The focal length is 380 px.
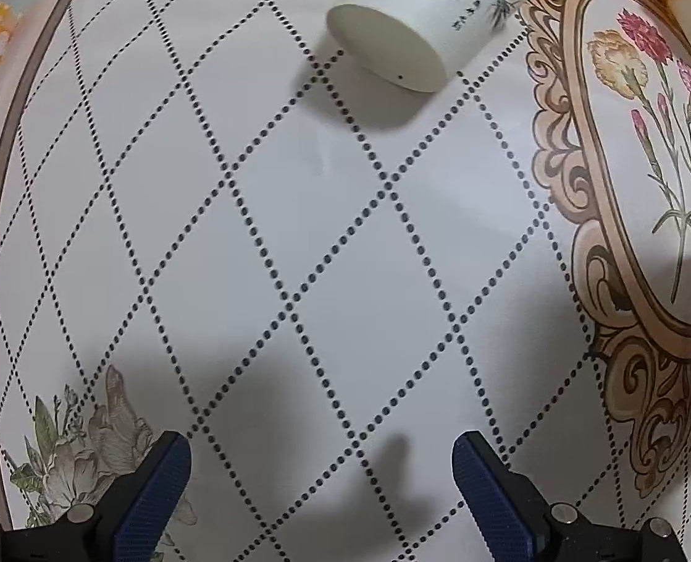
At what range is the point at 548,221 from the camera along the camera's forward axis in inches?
5.91

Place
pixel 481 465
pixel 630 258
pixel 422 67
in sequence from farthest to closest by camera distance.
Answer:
pixel 630 258 → pixel 422 67 → pixel 481 465

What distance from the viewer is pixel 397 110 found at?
15.5 cm

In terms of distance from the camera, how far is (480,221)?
0.15 meters

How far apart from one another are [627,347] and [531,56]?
0.496 ft

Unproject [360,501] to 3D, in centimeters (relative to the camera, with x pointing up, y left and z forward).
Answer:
(-9.7, -0.8, 14.8)

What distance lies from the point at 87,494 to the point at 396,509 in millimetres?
174

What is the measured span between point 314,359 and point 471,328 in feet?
0.22

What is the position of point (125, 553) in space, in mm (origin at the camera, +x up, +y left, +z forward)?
(-57, 47, 55)

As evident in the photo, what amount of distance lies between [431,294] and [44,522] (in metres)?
0.28

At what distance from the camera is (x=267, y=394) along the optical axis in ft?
0.50

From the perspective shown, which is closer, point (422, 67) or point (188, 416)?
point (422, 67)

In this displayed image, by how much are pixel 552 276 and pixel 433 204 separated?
62 mm

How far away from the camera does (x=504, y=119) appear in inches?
6.00

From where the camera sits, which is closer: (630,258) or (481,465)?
(481,465)

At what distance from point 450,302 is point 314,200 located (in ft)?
0.23

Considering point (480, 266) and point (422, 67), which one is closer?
point (422, 67)

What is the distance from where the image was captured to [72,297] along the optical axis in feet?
0.52

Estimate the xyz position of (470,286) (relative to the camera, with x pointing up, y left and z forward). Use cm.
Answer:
(-0.1, -5.2, 15.1)

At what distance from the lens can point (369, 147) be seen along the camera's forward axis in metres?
0.15

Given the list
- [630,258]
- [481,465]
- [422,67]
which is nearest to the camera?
[481,465]

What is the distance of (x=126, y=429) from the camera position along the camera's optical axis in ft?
0.51

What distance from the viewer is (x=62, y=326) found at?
15.8cm
